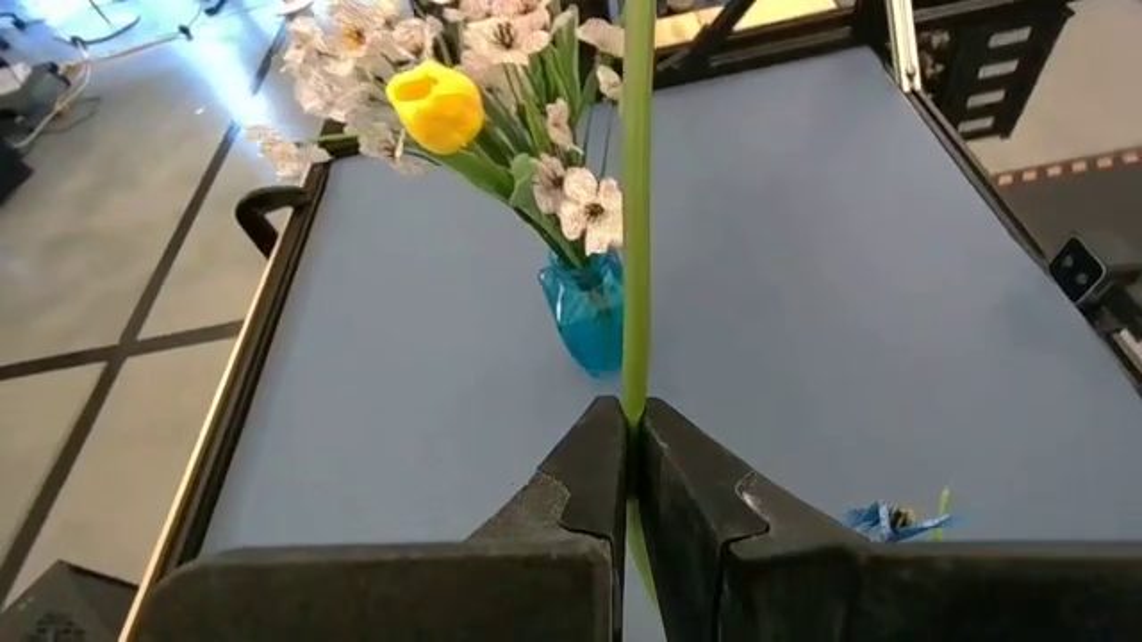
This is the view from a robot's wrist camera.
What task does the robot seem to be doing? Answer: Arranging flowers in a vase
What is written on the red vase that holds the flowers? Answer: The vase is blue, not red, and no writing can be seen on it.
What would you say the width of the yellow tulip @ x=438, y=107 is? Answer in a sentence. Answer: The breadth of the yellow tulip @ x=438, y=107 is about 3.5 cm.
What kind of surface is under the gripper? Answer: It is a flat, plain grey-blue tabletop with a dark frame around its edge.
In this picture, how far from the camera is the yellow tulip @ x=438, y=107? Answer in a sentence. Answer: The distance from the camera to the yellow tulip @ x=438, y=107 is 22.4 cm.
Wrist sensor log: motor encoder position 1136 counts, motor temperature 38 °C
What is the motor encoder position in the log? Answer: The motor encoder position is 1136 counts.
